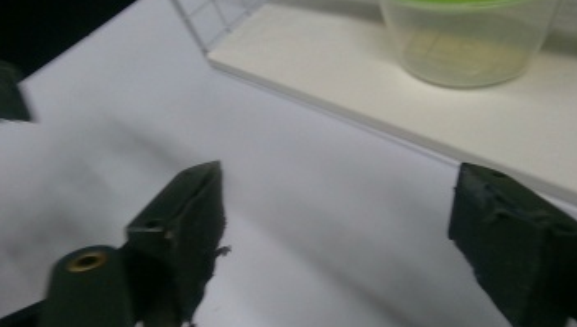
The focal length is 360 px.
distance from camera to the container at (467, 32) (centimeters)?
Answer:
Along the camera's viewing axis, the container at (467, 32) is 15.6 centimeters out.
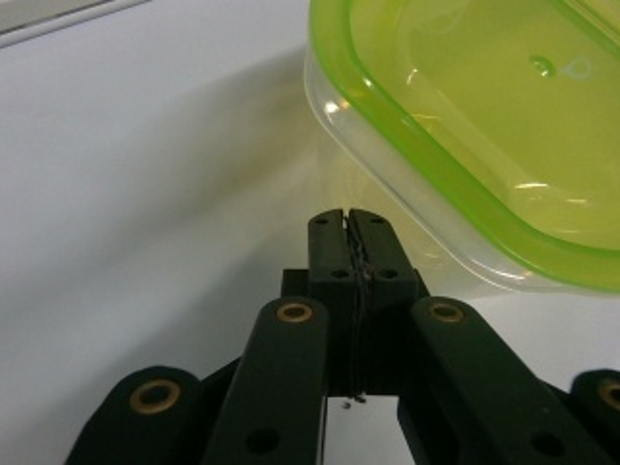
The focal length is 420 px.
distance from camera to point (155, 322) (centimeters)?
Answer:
Along the camera's viewing axis, point (155, 322) is 11.0 centimeters out.
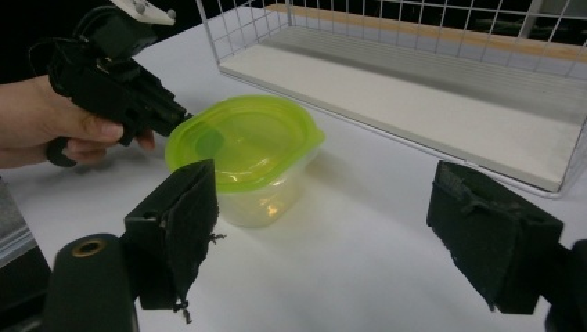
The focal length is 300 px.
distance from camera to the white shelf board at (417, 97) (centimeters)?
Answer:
Along the camera's viewing axis, the white shelf board at (417, 97) is 30.4 centimeters out.
